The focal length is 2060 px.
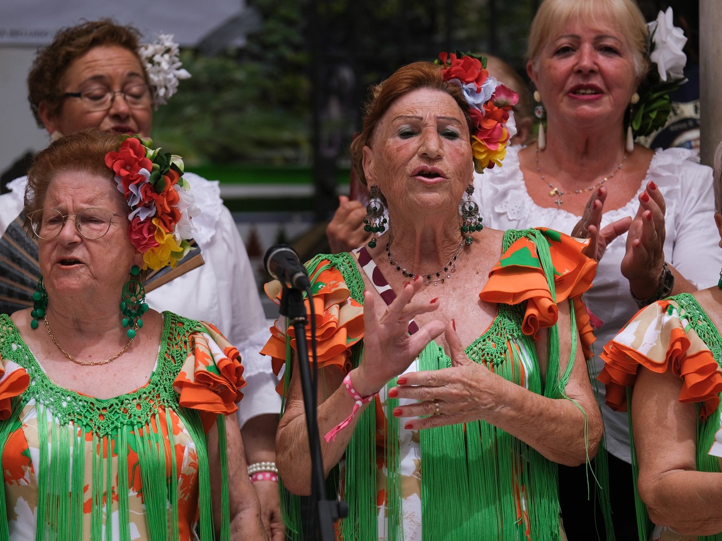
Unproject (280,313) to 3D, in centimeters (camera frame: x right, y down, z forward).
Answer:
(-20, 11, 511)

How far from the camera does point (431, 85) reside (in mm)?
6198

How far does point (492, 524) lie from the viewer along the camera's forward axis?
5548 mm

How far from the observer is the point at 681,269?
707cm

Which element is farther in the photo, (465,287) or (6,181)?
(6,181)

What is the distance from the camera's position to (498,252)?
6.11 m

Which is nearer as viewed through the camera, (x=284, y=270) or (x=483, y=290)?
(x=284, y=270)

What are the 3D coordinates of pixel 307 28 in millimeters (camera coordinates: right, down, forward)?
(-392, -1774, 15058)

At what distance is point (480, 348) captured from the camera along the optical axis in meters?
5.68

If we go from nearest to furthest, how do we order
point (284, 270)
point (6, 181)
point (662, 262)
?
point (284, 270) < point (662, 262) < point (6, 181)

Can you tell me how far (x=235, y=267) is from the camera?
7699 millimetres

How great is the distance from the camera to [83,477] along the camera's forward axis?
537 centimetres

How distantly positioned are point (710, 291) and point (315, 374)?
1538 mm

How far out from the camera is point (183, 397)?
554cm

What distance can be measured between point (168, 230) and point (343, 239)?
5.85 feet

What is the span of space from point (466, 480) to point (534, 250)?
29.8 inches

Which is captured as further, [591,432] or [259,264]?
[259,264]

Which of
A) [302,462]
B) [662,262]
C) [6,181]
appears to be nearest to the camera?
[302,462]

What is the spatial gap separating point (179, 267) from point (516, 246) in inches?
49.9

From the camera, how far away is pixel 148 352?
5.77m

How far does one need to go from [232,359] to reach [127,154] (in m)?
0.65

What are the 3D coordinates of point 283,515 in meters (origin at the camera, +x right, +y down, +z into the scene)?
(-0.22, 0.71, 5.94)

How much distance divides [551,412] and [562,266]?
2.09 ft
